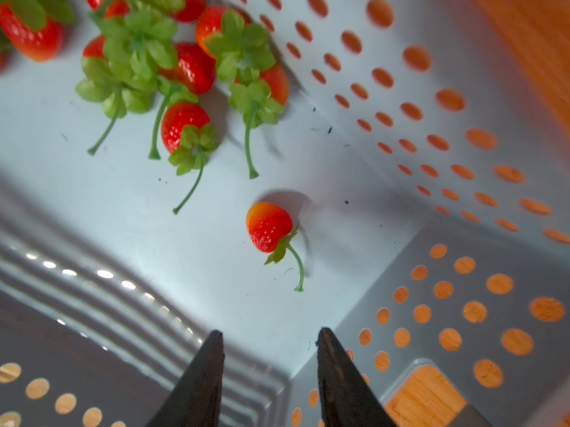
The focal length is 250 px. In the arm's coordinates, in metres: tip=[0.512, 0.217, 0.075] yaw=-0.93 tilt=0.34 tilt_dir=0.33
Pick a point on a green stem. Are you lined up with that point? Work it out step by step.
Green stem: pixel (299, 287)
Spot straight below the gripper: (264, 282)
Offset right in the image ≈ 0.021 m
Offset up in the image ≈ -0.003 m
Image right, in the arm's axes = (cos(yaw), sin(yaw)) = (cos(-0.93), sin(-0.93)) = (0.598, -0.802)
Image up, in the arm's axes = (-sin(yaw), cos(yaw)) = (0.802, 0.598)
Move = offset right × image right + offset up × image up = 0.021 × (0.598, -0.802) + (-0.003) × (0.802, 0.598) = (0.010, -0.019) m
Target = tip + move = (0.512, 0.217) + (0.010, -0.019) = (0.522, 0.198) m
Distance to move = √(0.010² + (-0.019)²) = 0.021 m
Lined up (within 0.02 m)? 0.021 ≥ 0.02, so no
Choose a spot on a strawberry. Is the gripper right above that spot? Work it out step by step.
Strawberry: pixel (273, 231)
Spot straight below the gripper: (264, 282)
Offset right in the image ≈ 0.004 m
Offset up in the image ≈ 0.032 m
Image right, in the arm's axes = (cos(yaw), sin(yaw)) = (cos(-0.93), sin(-0.93)) = (0.598, -0.802)
Image up, in the arm's axes = (-sin(yaw), cos(yaw)) = (0.802, 0.598)
Move = offset right × image right + offset up × image up = 0.004 × (0.598, -0.802) + 0.032 × (0.802, 0.598) = (0.028, 0.016) m
Target = tip + move = (0.512, 0.217) + (0.028, 0.016) = (0.540, 0.233) m
Distance to move = √(0.028² + 0.016²) = 0.032 m
Lined up (within 0.02 m)? 0.032 ≥ 0.02, so no
